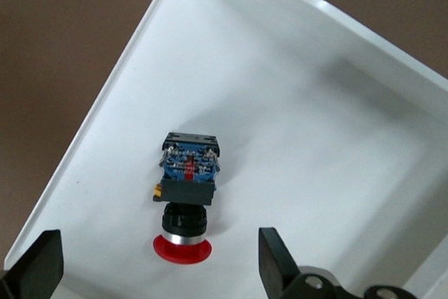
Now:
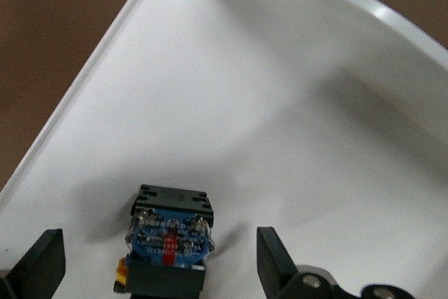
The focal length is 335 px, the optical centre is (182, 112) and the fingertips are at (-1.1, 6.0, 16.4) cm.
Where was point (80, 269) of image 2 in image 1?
[130, 187]
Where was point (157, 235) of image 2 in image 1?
[180, 161]
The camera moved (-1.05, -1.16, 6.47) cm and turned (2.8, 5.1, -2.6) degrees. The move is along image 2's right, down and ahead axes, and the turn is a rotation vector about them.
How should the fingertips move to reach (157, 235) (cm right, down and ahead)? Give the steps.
In image 1: (180, 161)
Lens distortion: small
Without the rotation = (180, 161) rotated by (-2.8, -5.1, 2.6) degrees = (147, 177)
Parallax in y = 177 - 235 = -58 px
Pixels from centre = 177 - 112 = 65 px
Depth = (focal length * move down - pixels from centre * move ahead) / parallax = (335 * (-1.16) - 65 * 6.47) / (-58) = (-388.6 - 420.55) / (-58) = -809.15 / (-58) = 14.0 cm
Right of the camera = (x - centre x) * depth / focal length = (157 - 182) * 14.0 / 335 = -1.0 cm
Down from the camera = (y - centre y) * depth / focal length = (235 - 112) * 14.0 / 335 = 5.1 cm
Offset = (right, down, depth) - fingertips = (-1.0, 5.1, 14.0) - (-1.1, 6.0, 16.4) = (0.1, -0.9, -2.4) cm
Is that point where the fingertips would close? maybe
